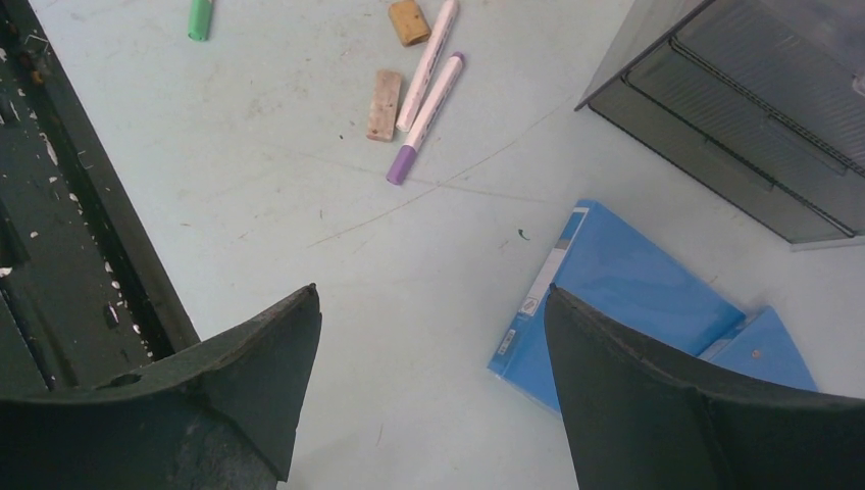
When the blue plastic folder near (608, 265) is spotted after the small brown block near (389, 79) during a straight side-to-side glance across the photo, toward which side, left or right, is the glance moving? right
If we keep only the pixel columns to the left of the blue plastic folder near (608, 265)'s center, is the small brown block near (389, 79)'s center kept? yes
